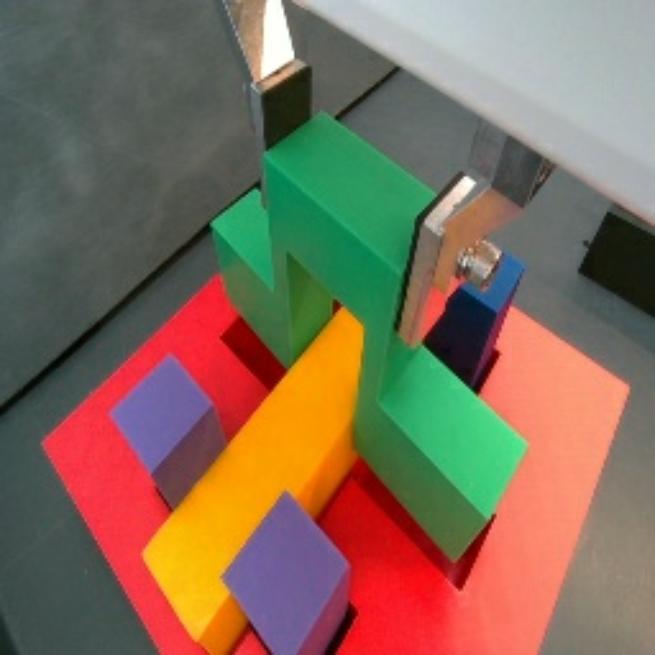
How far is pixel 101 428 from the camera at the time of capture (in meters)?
0.217

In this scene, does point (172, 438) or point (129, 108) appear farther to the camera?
point (129, 108)

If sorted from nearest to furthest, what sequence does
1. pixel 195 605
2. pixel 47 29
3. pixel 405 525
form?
pixel 195 605, pixel 405 525, pixel 47 29

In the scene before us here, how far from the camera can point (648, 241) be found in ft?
0.943

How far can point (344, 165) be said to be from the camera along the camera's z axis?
0.472 feet

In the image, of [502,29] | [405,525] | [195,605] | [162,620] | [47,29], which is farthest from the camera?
[47,29]

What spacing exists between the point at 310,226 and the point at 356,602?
122 millimetres

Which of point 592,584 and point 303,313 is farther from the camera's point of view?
point 592,584

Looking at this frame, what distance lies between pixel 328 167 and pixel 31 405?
27.4 cm

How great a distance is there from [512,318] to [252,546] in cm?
18.9

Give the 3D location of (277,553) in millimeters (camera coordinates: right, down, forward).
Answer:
(-14, 55, 132)

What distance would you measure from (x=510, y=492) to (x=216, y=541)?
139 mm

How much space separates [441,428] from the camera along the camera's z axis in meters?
0.159

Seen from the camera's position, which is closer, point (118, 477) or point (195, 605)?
point (195, 605)

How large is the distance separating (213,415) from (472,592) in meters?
0.125

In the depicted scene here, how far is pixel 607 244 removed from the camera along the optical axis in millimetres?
307

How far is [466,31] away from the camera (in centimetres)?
6.5

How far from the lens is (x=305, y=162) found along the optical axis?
0.143 metres

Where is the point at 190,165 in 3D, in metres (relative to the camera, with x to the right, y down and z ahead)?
(-0.117, -0.112, 0.361)

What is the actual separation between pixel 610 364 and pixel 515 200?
0.854 ft

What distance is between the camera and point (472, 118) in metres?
0.454

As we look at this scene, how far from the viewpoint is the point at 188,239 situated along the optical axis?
359 millimetres

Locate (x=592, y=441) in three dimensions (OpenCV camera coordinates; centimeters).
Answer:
(14.1, 4.3, 20.5)
